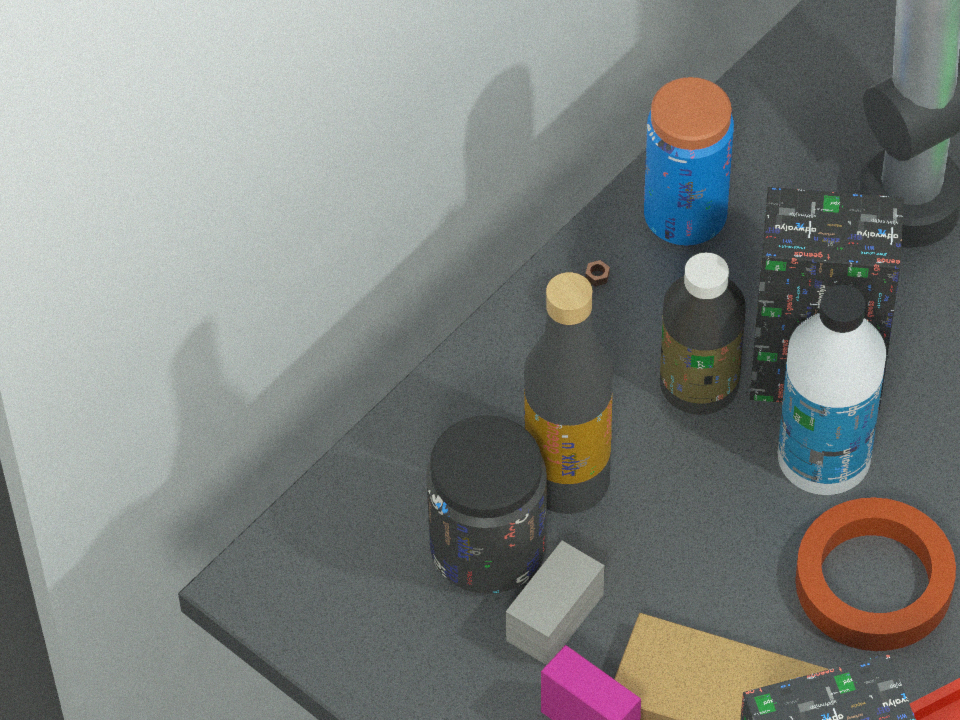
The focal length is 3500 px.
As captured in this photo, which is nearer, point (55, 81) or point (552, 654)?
point (55, 81)

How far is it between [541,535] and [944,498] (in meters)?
0.292

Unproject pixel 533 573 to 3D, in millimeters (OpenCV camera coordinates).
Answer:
(37, 148, 2426)

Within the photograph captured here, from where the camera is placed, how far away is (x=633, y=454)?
8.162 feet

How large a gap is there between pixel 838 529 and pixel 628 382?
0.199 m

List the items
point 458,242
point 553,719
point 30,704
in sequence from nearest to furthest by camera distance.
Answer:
point 553,719, point 458,242, point 30,704

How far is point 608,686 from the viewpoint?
2.318 metres

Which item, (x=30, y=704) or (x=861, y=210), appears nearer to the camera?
(x=861, y=210)

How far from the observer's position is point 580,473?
2.419m

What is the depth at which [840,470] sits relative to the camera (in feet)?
8.008

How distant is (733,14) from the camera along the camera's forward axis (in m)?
3.008

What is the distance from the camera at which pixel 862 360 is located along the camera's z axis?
7.710ft

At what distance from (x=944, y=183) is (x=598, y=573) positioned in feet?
1.381

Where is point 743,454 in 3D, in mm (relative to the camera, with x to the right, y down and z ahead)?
(187, 67, 2486)

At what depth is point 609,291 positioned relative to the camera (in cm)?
256.6

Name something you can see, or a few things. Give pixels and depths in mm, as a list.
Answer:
- bottle (702, 337): 2425 mm

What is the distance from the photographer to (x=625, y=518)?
2459 millimetres

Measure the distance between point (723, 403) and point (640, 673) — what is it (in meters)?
0.235
